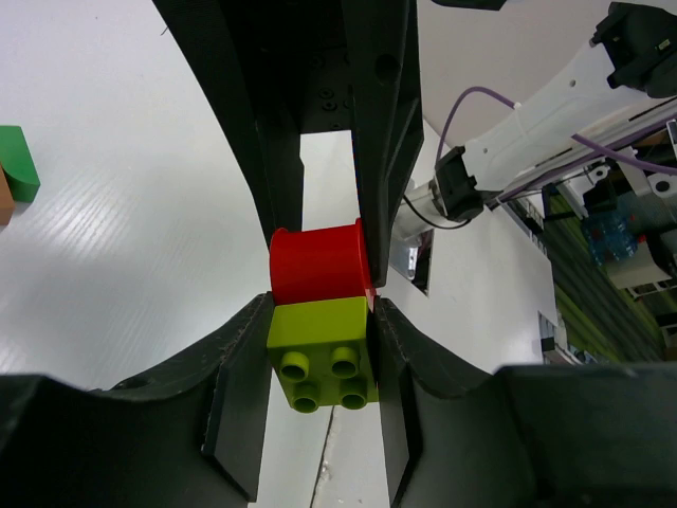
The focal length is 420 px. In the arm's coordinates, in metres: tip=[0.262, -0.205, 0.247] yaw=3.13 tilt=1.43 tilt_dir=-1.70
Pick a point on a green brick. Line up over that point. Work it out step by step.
Green brick: at (318, 354)
Where the gripper would land: (323, 305)
Offset right in the picture ≈ -0.010 m
Offset up in the picture ≈ -0.022 m
Picture right, in the arm's axes = (cos(yaw), sin(yaw)) = (cos(3.13), sin(3.13)) = (-1.000, 0.012)
Picture up, in the arm's axes = (-sin(yaw), cos(yaw)) = (-0.012, -1.000)
Move = offset right × picture right + offset up × picture up = -0.010 × (-1.000, 0.012) + (-0.022) × (-0.012, -1.000) = (0.010, 0.022) m
Target = tip + move = (0.262, -0.205) + (0.010, 0.022) = (0.272, -0.183) m
Length of the move = √(0.010² + 0.022²) = 0.024 m
Lined up to begin with (within 0.02 m)? 0.024 ≥ 0.02, so no
